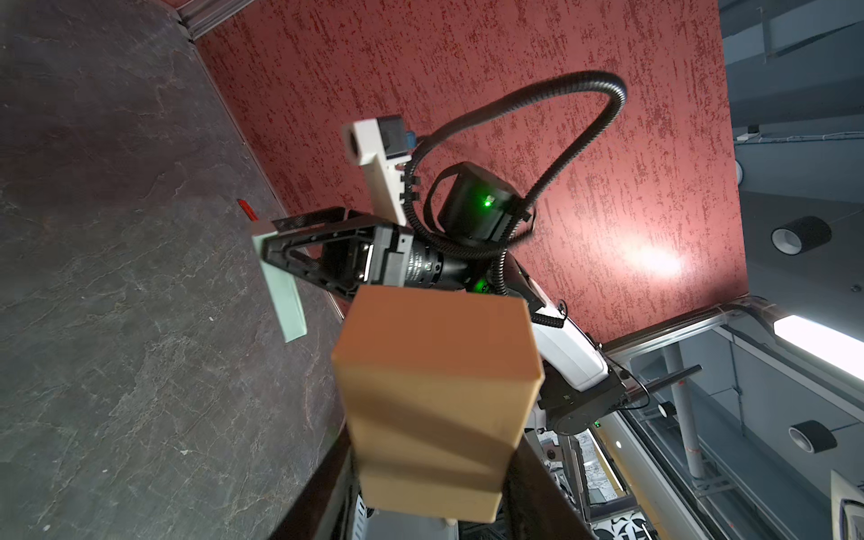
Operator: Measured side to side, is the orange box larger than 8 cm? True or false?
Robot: false
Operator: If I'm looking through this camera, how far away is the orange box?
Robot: In this image, the depth of the orange box is roughly 6.8 cm.
